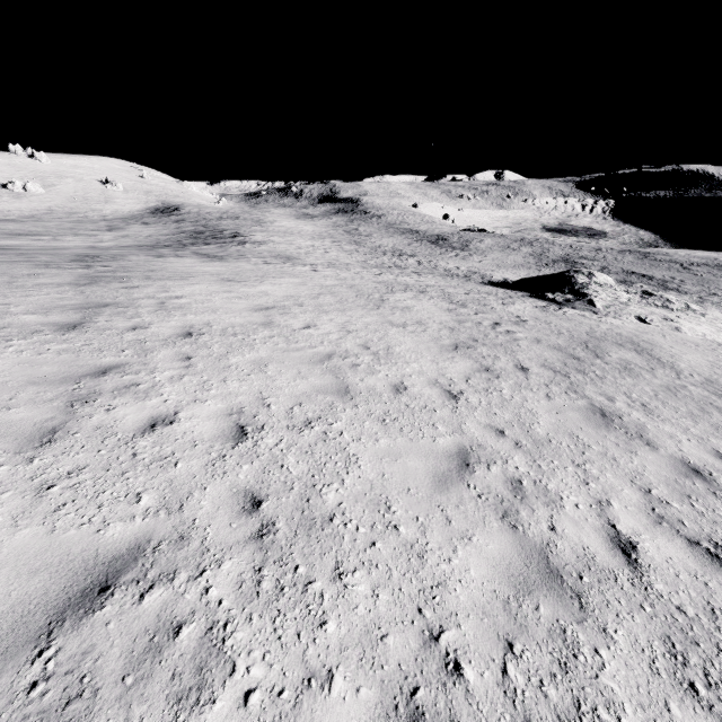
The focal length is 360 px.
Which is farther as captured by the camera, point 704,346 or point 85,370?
point 704,346

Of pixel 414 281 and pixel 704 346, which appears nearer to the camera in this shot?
pixel 704 346

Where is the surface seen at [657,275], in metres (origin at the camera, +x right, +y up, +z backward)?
(33.12, 9.53, -40.38)

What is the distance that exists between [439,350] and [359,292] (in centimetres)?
772

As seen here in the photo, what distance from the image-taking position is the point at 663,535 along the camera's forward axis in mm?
4348

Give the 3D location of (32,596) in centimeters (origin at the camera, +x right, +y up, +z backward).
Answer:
(-245, -175, -269)

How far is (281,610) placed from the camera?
287cm

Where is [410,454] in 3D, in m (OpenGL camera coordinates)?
(0.70, -1.32, -5.13)

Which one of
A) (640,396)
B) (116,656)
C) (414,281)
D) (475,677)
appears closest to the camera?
(116,656)

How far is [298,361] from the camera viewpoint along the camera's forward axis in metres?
7.69

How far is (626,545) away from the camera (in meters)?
4.10

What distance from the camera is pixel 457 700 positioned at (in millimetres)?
2498

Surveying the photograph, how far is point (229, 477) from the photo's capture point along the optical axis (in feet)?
13.6

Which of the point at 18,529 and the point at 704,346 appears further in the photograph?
the point at 704,346

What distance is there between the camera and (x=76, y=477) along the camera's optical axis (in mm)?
3795

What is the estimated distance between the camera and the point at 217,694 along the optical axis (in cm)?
233

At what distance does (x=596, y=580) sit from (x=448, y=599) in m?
1.64

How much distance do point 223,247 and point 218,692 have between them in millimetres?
37975

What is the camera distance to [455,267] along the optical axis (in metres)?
42.4

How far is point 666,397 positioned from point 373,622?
9685mm

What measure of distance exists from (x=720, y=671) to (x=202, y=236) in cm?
5765

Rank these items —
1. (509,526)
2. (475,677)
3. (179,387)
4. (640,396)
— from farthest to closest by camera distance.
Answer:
(640,396) > (179,387) > (509,526) > (475,677)

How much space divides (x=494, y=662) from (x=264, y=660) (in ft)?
5.66
